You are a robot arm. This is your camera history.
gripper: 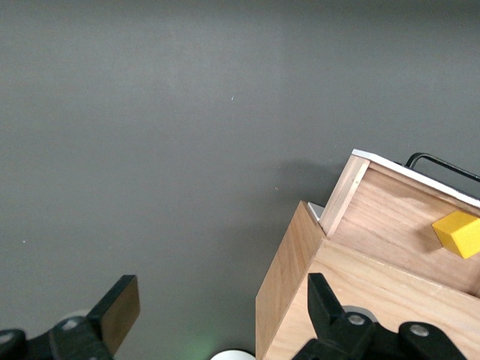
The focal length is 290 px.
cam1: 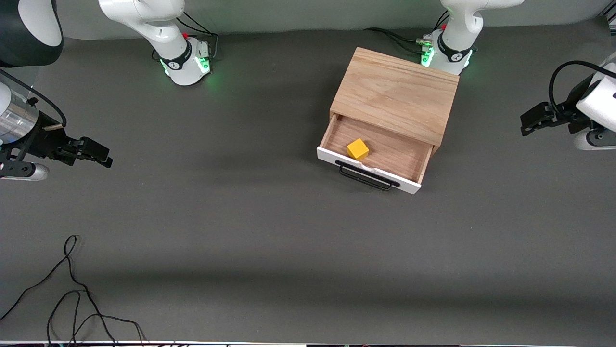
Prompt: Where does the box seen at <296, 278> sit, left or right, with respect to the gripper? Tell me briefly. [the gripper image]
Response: Pretty sure it's right.

